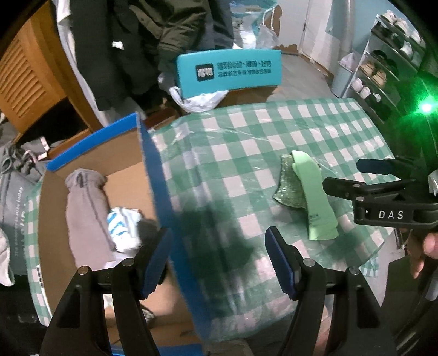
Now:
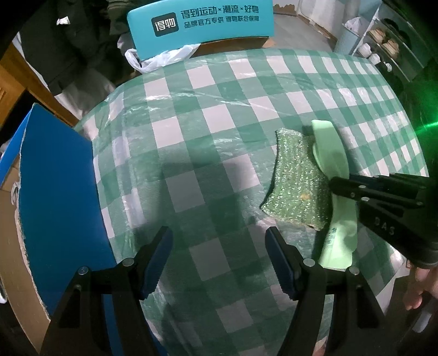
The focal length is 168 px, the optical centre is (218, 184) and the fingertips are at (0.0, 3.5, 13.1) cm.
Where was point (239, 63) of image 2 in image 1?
[261, 112]
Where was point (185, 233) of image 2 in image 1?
[235, 209]
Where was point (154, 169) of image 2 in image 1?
[215, 172]
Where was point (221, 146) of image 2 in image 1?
[252, 163]
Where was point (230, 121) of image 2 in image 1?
[257, 149]
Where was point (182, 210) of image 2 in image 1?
[233, 196]
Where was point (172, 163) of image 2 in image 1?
[226, 170]
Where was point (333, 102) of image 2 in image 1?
[321, 136]
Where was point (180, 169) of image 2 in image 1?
[231, 174]
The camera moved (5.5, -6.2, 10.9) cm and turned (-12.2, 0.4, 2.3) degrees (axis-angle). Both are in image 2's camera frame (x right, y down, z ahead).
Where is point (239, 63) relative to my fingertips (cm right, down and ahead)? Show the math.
In image 1: (261, 112)
Lens distortion: too large to triangulate
Depth ≈ 18.9 cm
Right of the camera ≈ 3.0 cm
Down from the camera ≈ -16.8 cm
From the fingertips = (right, down, depth) − fingertips = (3.0, -16.8, 18.9) − (0.0, 3.5, 13.1) = (3.0, -20.3, 5.8) cm
Between the fingers? no
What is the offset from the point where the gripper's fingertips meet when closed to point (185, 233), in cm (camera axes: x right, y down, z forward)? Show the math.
In image 1: (235, 209)
Lens distortion: small
With the camera's turn undone = (235, 209) rotated by (12.2, -0.4, -2.3) degrees = (234, 172)
Shift in y = 172 − 233 = -61 px
Pixels from centre = 172 − 184 = -12 px
Depth = (focal length × move down − pixels from centre × move ahead) ÷ shift = (168 × (-6.2) − (-12) × 10.9) ÷ (-61) = (-1041.6 − (-130.8)) ÷ (-61) = -910.8 ÷ (-61) = 14.9 cm
Right of the camera ≈ -3.0 cm
Down from the camera ≈ 4.5 cm
From the fingertips = (right, down, depth) − fingertips = (-3.0, 4.5, 14.9) − (0.0, 3.5, 13.1) = (-3.0, 1.0, 1.8) cm
Between the fingers? no
